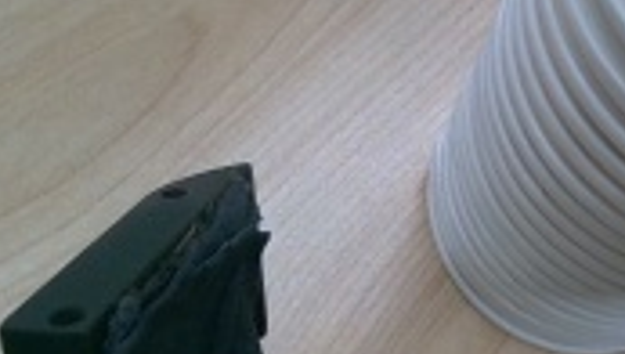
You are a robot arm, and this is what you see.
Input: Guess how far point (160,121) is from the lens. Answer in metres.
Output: About 0.187 metres.
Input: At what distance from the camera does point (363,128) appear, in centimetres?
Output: Its depth is about 18.9 centimetres.
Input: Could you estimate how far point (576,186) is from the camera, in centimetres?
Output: Depth: 11.7 centimetres.
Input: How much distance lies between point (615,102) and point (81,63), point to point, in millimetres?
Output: roughly 132 millimetres
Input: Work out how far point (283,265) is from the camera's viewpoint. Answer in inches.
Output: Its depth is about 6.9 inches.
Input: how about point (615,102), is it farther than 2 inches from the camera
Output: Yes.
